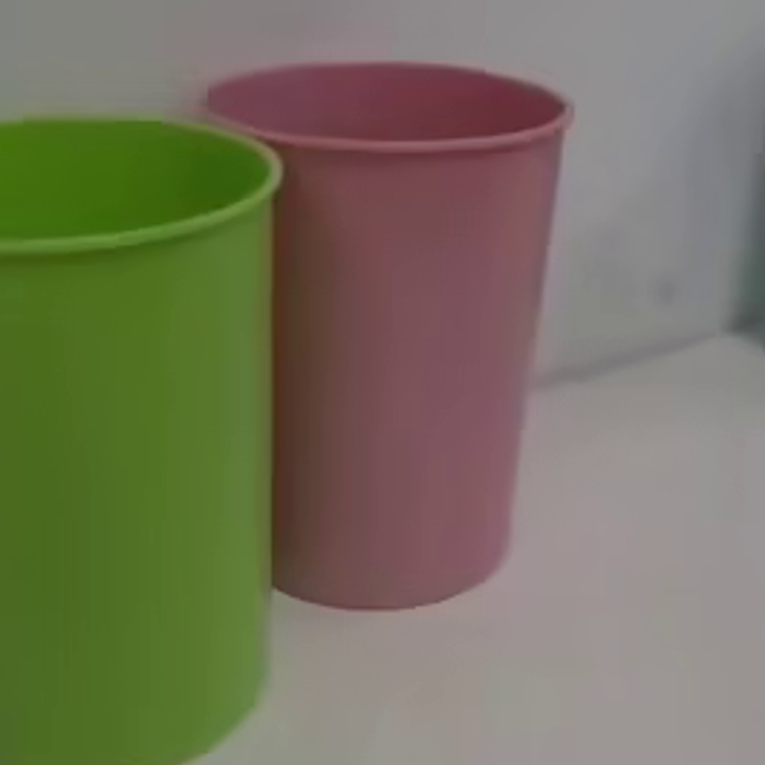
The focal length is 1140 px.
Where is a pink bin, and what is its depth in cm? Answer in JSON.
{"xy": [396, 350], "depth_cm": 47.5}
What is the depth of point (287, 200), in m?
0.444
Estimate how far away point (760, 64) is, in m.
0.718
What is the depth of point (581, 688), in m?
0.500
